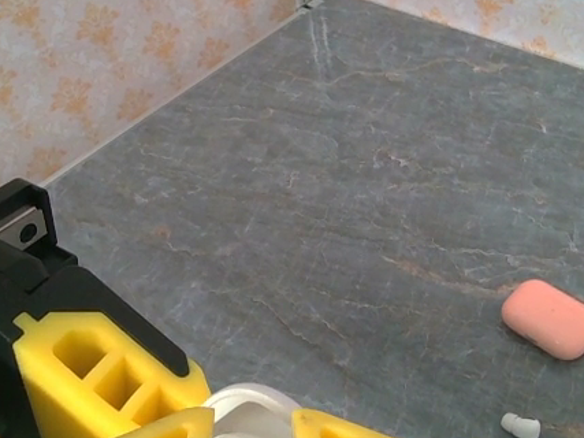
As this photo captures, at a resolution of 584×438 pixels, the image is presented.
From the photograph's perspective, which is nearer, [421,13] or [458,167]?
[458,167]

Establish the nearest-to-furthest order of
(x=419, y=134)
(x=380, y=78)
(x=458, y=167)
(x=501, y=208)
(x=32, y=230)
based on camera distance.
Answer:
1. (x=32, y=230)
2. (x=501, y=208)
3. (x=458, y=167)
4. (x=419, y=134)
5. (x=380, y=78)

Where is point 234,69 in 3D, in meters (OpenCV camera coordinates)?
(-0.076, -0.195, 0.698)

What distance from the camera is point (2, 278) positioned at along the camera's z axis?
0.387ft

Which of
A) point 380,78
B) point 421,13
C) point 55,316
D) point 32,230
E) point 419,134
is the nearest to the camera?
point 55,316

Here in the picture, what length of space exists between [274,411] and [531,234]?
410mm

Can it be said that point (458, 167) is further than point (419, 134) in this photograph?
No

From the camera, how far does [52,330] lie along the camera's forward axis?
4.55 inches

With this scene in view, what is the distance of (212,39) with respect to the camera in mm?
773

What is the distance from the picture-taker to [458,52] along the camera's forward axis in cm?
63.7

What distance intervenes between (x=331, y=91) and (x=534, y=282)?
32.7 centimetres

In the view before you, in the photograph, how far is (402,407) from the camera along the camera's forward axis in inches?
14.85

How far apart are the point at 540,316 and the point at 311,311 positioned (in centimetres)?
16.9

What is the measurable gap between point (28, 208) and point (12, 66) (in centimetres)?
54.7

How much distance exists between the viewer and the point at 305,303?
445mm

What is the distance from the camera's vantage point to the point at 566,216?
46.0 centimetres

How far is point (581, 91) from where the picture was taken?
558mm

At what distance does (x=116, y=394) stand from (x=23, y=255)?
0.041 meters

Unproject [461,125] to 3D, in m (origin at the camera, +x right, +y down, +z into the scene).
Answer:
(0.171, -0.094, 0.555)

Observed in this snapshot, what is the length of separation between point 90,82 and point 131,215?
0.232 meters

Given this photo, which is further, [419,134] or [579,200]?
[419,134]

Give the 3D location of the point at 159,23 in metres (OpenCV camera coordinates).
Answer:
(-0.177, -0.259, 0.704)

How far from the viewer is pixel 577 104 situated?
546 millimetres
